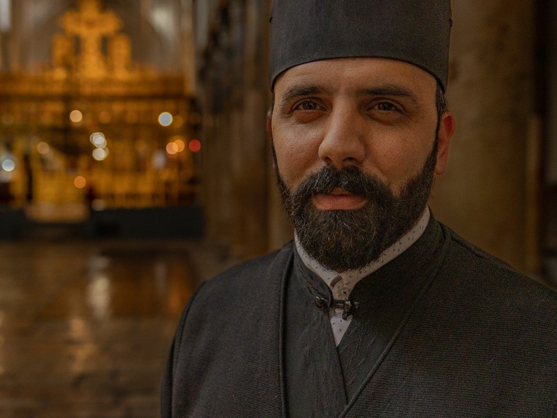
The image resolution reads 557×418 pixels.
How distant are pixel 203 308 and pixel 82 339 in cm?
615

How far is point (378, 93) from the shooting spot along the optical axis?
115 centimetres

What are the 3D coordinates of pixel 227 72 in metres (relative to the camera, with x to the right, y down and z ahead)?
(-0.99, -2.65, 15.28)

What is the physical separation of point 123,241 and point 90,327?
1353 centimetres

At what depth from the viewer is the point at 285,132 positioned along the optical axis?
1.21 m

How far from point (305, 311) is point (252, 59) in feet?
32.3

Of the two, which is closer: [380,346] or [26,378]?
[380,346]

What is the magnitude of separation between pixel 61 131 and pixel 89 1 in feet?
30.1

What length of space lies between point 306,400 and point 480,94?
8.00 feet

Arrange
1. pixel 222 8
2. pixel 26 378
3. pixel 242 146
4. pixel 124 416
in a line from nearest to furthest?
pixel 124 416
pixel 26 378
pixel 242 146
pixel 222 8

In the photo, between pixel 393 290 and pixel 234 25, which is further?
pixel 234 25

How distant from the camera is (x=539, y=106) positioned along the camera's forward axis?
1129 cm

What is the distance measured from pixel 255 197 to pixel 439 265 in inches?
397

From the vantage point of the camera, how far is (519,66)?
3422mm

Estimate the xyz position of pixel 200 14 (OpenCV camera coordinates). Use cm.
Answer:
(-223, -557, 2255)

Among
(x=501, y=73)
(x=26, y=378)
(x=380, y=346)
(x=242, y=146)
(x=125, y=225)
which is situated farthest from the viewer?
(x=125, y=225)

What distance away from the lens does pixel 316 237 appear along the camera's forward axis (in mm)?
1193

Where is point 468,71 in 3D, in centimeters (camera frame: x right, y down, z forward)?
(80, -58, 337)

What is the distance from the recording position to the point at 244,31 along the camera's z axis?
41.2ft

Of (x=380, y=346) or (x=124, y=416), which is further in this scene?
(x=124, y=416)

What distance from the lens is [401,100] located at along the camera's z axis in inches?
45.6

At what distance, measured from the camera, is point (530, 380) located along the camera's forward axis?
1.09 m

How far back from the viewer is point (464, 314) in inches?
46.3
